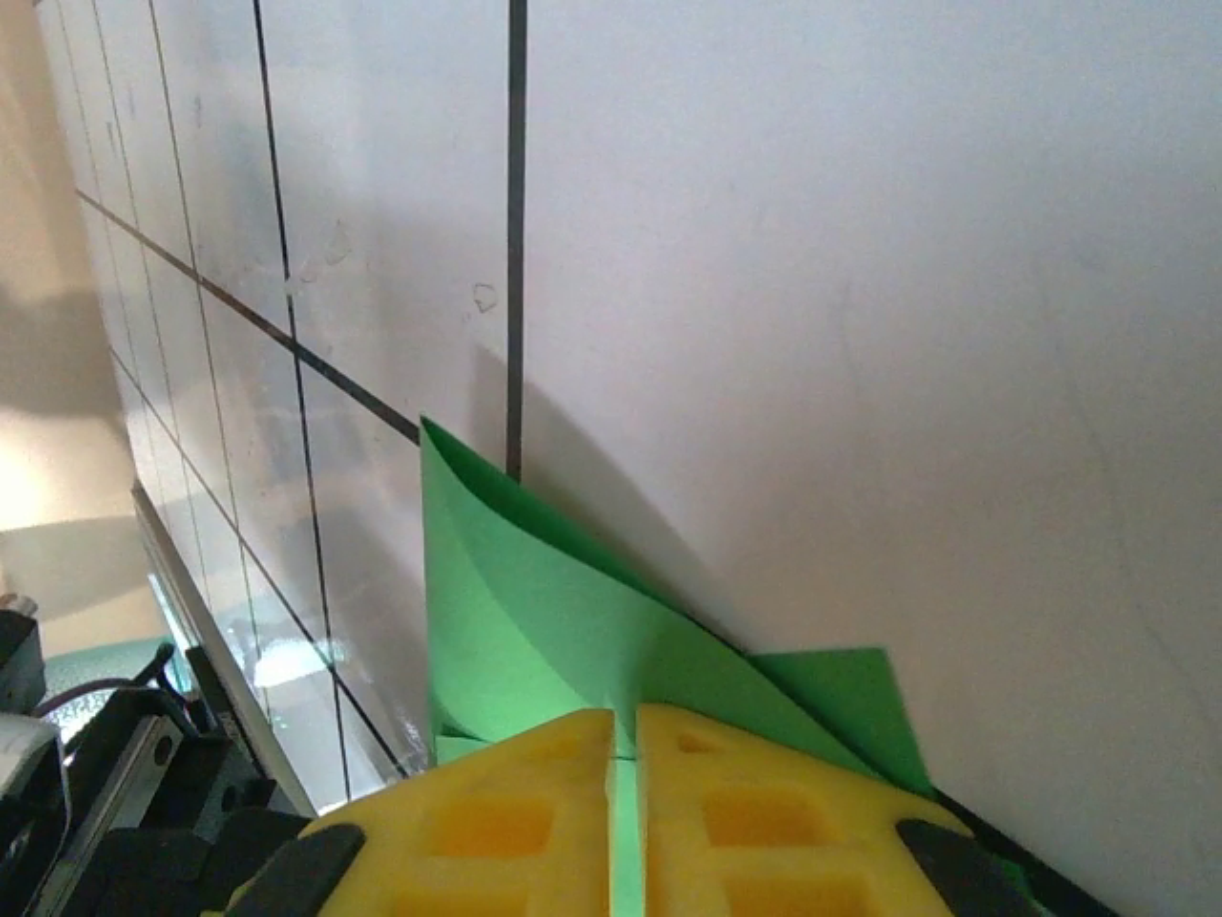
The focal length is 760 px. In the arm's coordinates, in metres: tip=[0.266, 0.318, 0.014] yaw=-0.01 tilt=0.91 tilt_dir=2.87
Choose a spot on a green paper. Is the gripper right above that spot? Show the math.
Green paper: at (545, 629)
Where the gripper would land: (667, 724)
Offset right in the picture: about -0.016 m
Offset up in the picture: about 0.010 m
Picture right, in the arm's axes = (cos(yaw), sin(yaw)) = (cos(-0.01), sin(-0.01)) = (1.000, -0.010)
Picture up, in the arm's axes = (-sin(yaw), cos(yaw)) = (0.010, 1.000)
Move = offset right * picture right + offset up * picture up = -0.016 * (1.000, -0.010) + 0.010 * (0.010, 1.000) = (-0.016, 0.010) m
Goal = tip + move = (0.266, 0.318) + (-0.016, 0.010) = (0.250, 0.328) m
Length of the move = sqrt((-0.016)^2 + 0.010^2) = 0.019 m
Lined up (within 0.02 m)? 0.019 < 0.02, so yes
